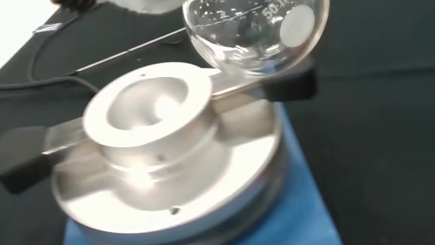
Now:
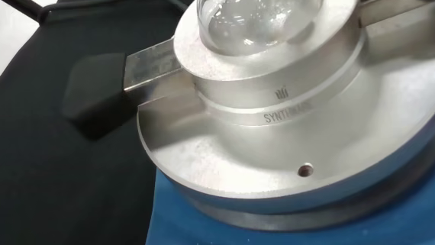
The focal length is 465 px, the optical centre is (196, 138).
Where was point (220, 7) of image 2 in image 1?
[118, 96]
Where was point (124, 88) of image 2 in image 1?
[43, 152]
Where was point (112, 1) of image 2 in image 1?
[38, 85]
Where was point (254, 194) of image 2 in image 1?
[138, 229]
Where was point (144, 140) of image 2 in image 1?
[58, 194]
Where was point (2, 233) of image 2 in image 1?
out of view
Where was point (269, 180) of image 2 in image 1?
[149, 219]
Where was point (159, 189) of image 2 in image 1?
[70, 237]
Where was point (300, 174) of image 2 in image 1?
[171, 214]
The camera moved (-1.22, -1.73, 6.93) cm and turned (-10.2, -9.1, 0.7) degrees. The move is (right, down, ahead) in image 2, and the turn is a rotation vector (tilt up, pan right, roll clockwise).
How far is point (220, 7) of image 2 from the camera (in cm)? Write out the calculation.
Same point in image 1: (118, 96)
Lens distortion: small
Without the rotation = (118, 96) rotated by (10.2, 9.1, -0.7) degrees = (190, 12)
Disparity in x = 190 − 220 = -30 px
Pixels from centre = 190 − 196 = -6 px
Depth = (focal length × move right − pixels from centre × move ahead) / disparity = (465 × (-1.22) − (-6) × 6.93) / (-30) = (-567.3 − (-41.58)) / (-30) = -525.72 / (-30) = 17.5 cm
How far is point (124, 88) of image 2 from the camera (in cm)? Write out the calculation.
Same point in image 1: (43, 152)
Lens distortion: small
Without the rotation = (43, 152) rotated by (10.2, 9.1, -0.7) degrees = (120, 71)
Disparity in y = 71 − 88 = -17 px
Pixels from centre = 71 − 138 = -67 px
Depth = (focal length × move down − pixels from centre × move ahead) / disparity = (465 × (-1.73) − (-67) × 6.93) / (-17) = (-804.45 − (-464.31)) / (-17) = -340.14 / (-17) = 20.0 cm
